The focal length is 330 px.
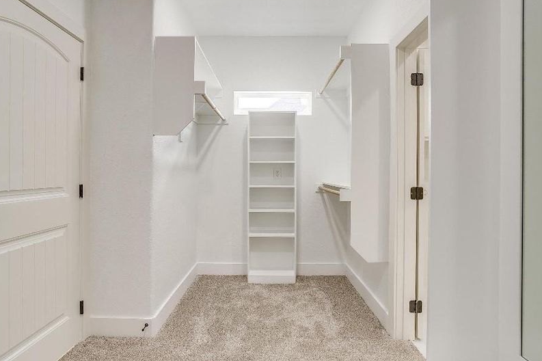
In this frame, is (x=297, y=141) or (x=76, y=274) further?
(x=297, y=141)

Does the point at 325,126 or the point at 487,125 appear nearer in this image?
the point at 487,125

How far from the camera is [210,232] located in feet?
12.6

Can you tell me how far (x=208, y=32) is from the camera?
12.0ft

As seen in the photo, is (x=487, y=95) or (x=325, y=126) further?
(x=325, y=126)

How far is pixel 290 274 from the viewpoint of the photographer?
11.6 feet

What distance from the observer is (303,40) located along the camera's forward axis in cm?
375

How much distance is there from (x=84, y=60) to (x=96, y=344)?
1.86 meters

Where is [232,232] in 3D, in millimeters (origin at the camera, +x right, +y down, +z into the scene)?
(-451, 596, 3836)

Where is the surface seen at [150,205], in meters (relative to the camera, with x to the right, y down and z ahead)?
(-0.84, 0.17, 2.30)

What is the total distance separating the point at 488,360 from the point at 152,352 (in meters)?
1.87

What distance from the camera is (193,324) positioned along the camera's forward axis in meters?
2.48

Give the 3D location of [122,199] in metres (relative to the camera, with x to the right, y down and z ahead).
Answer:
(-1.02, 0.13, 2.28)

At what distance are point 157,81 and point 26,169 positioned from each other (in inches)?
38.4

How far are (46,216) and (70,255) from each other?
0.37m

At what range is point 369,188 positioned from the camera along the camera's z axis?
238 centimetres

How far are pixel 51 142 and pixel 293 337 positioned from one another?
6.40 feet

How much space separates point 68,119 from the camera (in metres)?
2.04

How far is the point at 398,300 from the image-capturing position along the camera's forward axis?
2.25 meters

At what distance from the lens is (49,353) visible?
1.89m

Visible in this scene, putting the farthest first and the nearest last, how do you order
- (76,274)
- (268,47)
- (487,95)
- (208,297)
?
(268,47), (208,297), (76,274), (487,95)

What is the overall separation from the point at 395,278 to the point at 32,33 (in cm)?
261

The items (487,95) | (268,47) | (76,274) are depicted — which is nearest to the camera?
(487,95)
